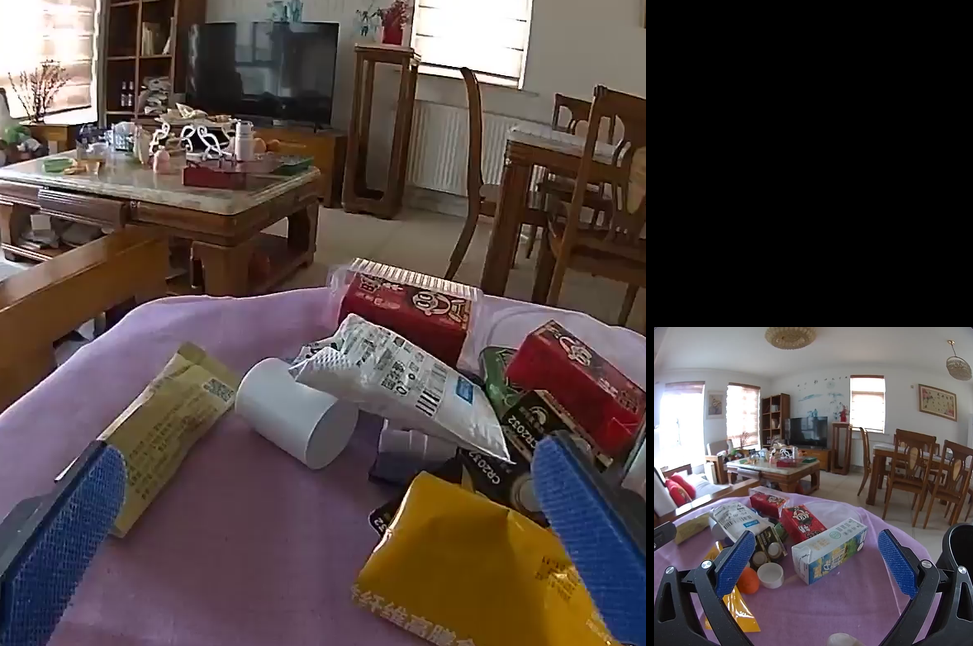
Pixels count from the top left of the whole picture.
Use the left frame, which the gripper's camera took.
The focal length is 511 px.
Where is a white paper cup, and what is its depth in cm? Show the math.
Pixel: (296, 423)
Edge pixels: (242, 380), (345, 446)
Size in the image = sqrt((345 - 242)**2 + (446 - 380)**2) = 122 px
Actual size ~ 5.9 cm
Depth = focal length * actual size / size in the image = 511 * 5.9 / 122 = 24.7 cm
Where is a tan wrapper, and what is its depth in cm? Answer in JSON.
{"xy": [168, 427], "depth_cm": 21.5}
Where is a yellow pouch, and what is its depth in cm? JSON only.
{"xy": [465, 584], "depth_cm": 16.1}
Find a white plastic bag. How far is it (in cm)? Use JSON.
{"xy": [407, 386], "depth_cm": 21.8}
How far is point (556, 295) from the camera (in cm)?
162.6
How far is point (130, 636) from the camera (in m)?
0.16
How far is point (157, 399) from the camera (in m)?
0.22
